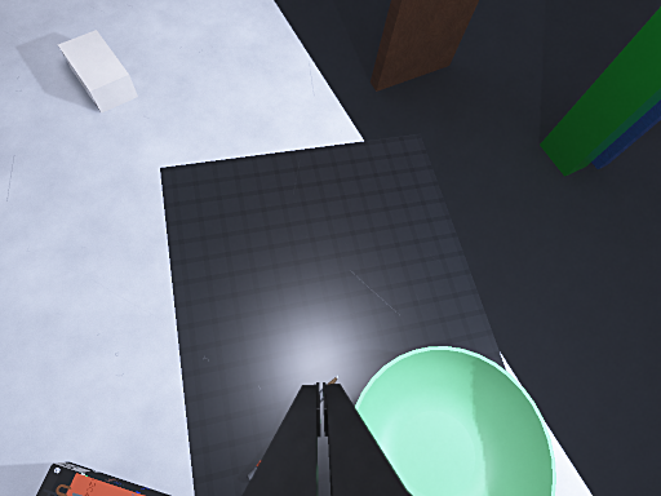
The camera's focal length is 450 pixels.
Of the block located at (98, 70) and the bowl located at (458, 426), nearest the camera position is the bowl.
Looking through the camera, point (131, 180) is about 45.9cm away.
Given point (329, 14) and point (176, 286), the farther one from the lens is point (329, 14).
Of point (5, 63) and point (541, 299), the more distant from the viewpoint is point (541, 299).
The camera is separated from point (187, 63) by 52.5cm.
